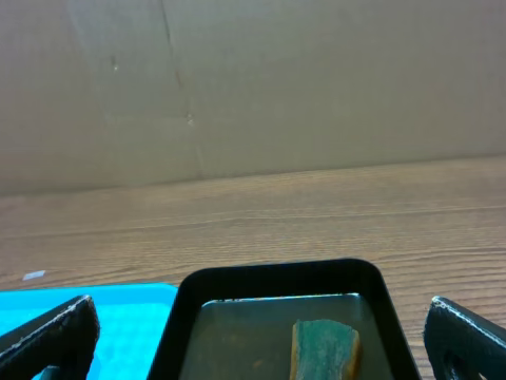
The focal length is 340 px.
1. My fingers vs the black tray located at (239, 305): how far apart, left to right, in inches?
0.8 in to the left
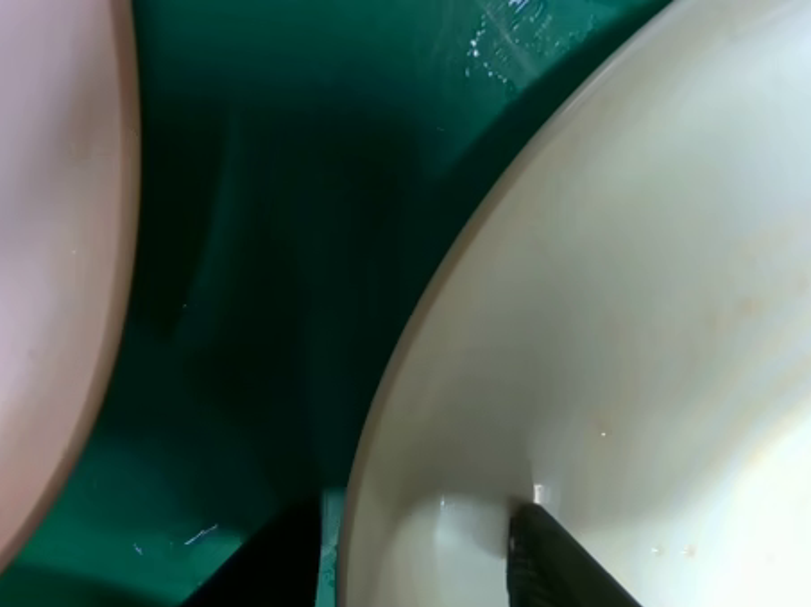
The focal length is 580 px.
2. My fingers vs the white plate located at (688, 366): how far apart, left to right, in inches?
1.8 in to the right
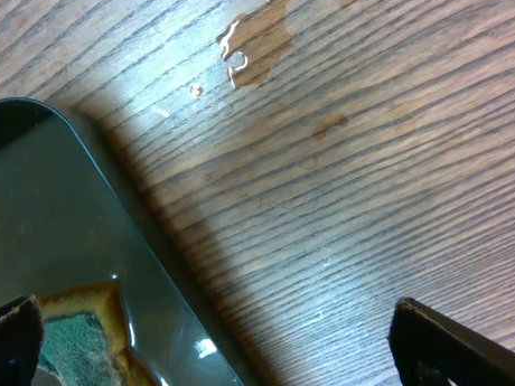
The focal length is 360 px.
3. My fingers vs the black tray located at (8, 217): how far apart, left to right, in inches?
4.4 in to the left
